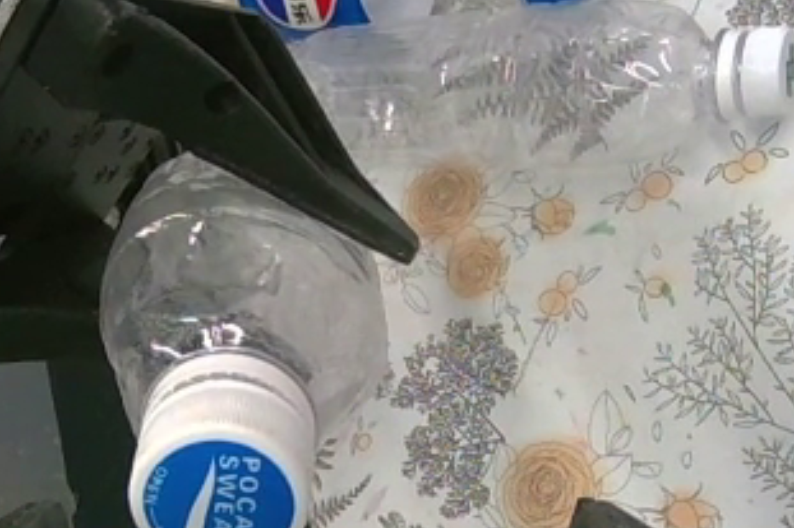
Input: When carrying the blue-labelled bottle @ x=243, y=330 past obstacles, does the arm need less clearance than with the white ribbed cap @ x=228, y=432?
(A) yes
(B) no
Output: B
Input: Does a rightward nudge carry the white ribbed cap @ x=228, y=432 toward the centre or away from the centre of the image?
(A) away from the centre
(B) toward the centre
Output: B
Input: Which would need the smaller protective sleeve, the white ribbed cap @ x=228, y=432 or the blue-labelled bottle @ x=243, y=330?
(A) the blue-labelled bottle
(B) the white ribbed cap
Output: B
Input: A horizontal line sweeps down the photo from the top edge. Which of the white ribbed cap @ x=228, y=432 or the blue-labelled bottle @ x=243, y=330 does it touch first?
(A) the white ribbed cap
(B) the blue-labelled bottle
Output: B
